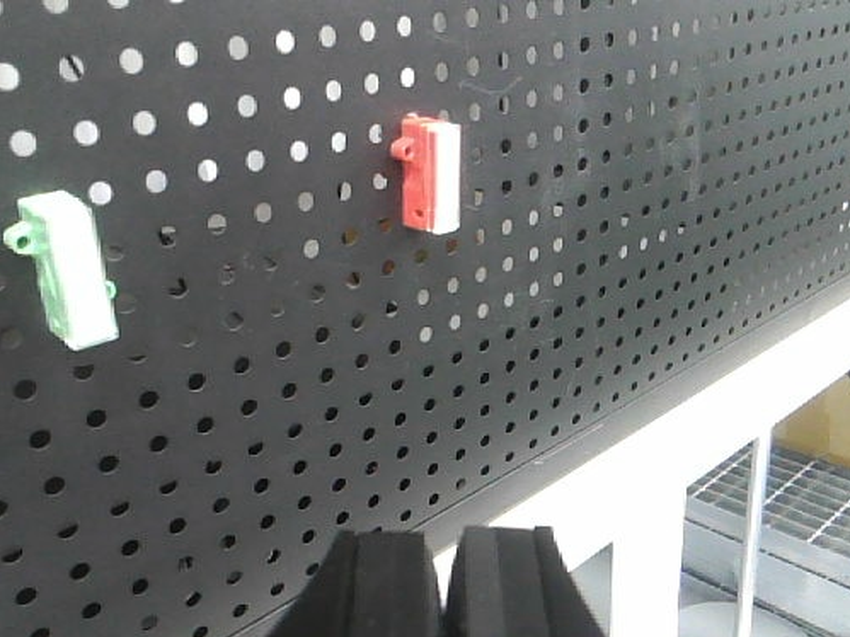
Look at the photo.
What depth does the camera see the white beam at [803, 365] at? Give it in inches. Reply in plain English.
Looking through the camera, the white beam at [803, 365] is about 21 in away.
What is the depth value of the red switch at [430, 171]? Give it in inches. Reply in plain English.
The red switch at [430, 171] has a depth from the camera of 11 in.
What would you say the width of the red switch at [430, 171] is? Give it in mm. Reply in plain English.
To grasp the red switch at [430, 171], the gripper must open about 20 mm.
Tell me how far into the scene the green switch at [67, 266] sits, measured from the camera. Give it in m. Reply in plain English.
Relative to the camera, the green switch at [67, 266] sits at a depth of 0.21 m.
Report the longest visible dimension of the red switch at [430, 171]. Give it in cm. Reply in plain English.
The real-world length of the red switch at [430, 171] comes to approximately 4 cm.
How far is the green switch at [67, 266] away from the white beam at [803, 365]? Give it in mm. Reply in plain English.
The segment joining the green switch at [67, 266] and the white beam at [803, 365] has a length of 455 mm.
